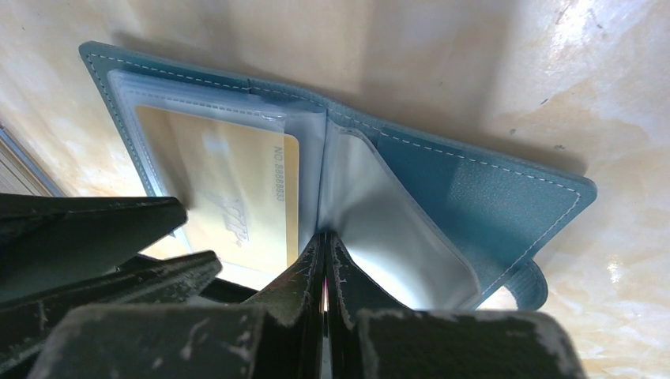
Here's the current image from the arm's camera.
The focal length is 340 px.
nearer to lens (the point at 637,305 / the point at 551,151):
point at 551,151
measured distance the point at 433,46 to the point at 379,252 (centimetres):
7.3
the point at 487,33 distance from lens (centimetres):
7.7
